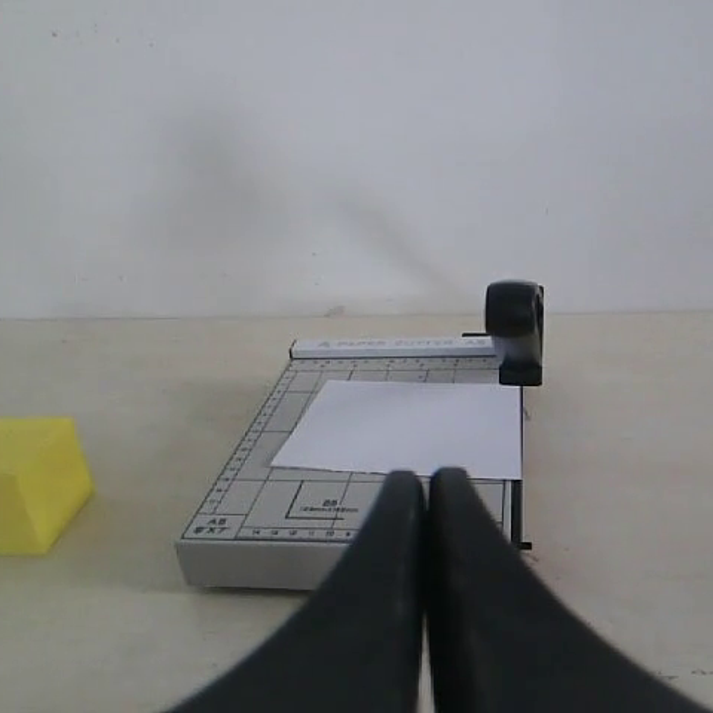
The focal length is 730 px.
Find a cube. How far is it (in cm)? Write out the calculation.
Location: (15, 482)
Endpoints: (25, 418), (25, 554)
Size in the image = 554 - 418 = 136 px
Real size ≈ 8.4 cm
Distance = focal length × real size / size in the image = 730 × 8.4 / 136 = 45.1 cm
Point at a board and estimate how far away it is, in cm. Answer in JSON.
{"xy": [254, 513], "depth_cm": 40.1}
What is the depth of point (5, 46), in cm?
65.6
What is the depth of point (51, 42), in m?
0.648
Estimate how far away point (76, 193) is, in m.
0.710
